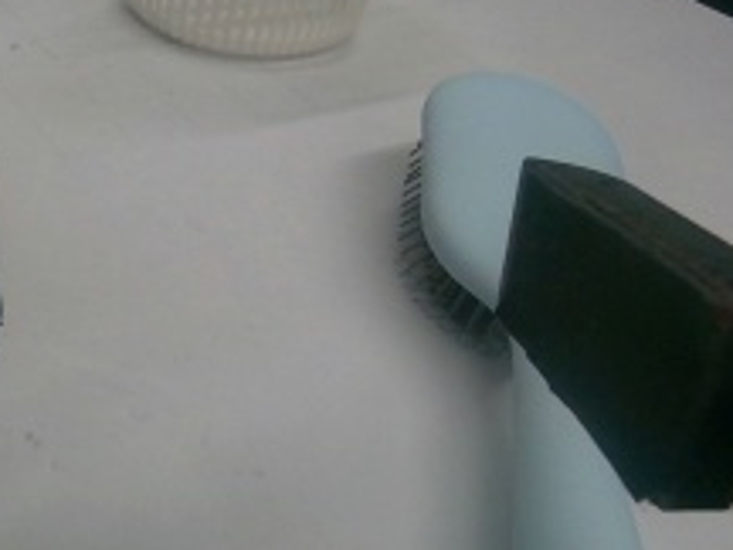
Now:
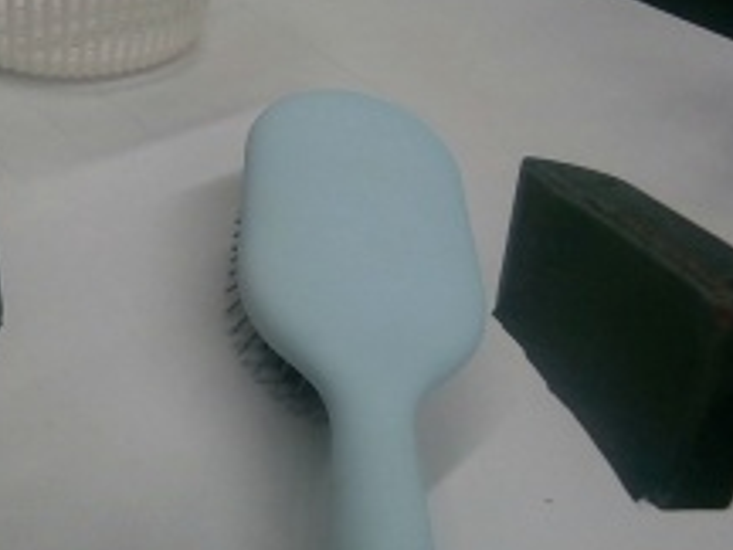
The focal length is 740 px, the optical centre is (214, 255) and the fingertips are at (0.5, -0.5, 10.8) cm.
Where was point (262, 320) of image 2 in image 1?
[452, 261]
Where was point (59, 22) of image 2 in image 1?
[240, 4]
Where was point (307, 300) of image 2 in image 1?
[493, 240]
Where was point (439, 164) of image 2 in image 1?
[601, 139]
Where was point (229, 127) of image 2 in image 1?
[386, 107]
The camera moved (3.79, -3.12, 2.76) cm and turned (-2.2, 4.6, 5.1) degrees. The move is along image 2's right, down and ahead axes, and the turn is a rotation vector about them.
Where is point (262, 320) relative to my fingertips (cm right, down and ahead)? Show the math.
In image 1: (452, 261)
Lens distortion: small
With the camera's turn undone = (452, 261) rotated by (2.2, -4.6, -5.1) degrees = (387, 215)
Disparity in x = 387 - 262 = 125 px
Pixels from centre = 387 - 214 = 173 px
Depth = (focal length * move right - pixels from centre * move ahead) / disparity = (740 * 3.79 - 173 * 2.76) / 125 = (2804.6 - 477.48) / 125 = 2327.12 / 125 = 18.6 cm
Right of the camera = (x - centre x) * depth / focal length = (262 - 214) * 18.6 / 740 = 1.2 cm
Down from the camera = (y - centre y) * depth / focal length = (320 - 255) * 18.6 / 740 = 1.6 cm
From the fingertips = (right, down, depth) - fingertips = (1.2, 1.6, 18.6) - (0.5, -0.5, 10.8) = (0.7, 2.1, 7.8) cm
Between the fingers? no
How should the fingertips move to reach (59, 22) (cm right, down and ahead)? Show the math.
In image 1: (240, 4)
Lens distortion: small
With the camera's turn undone = (240, 4) rotated by (2.2, -4.6, -5.1) degrees = (157, -27)
Disparity in x = 157 - 59 = 98 px
Pixels from centre = 157 - 214 = -57 px
Depth = (focal length * move right - pixels from centre * move ahead) / disparity = (740 * 3.79 - (-57) * 2.76) / 98 = (2804.6 - (-157.32)) / 98 = 2961.92 / 98 = 30.2 cm
Right of the camera = (x - centre x) * depth / focal length = (59 - 214) * 30.2 / 740 = -6.3 cm
Down from the camera = (y - centre y) * depth / focal length = (22 - 255) * 30.2 / 740 = -9.5 cm
From the fingertips = (right, down, depth) - fingertips = (-6.3, -9.5, 30.2) - (0.5, -0.5, 10.8) = (-6.8, -9.0, 19.4) cm
Between the fingers? no
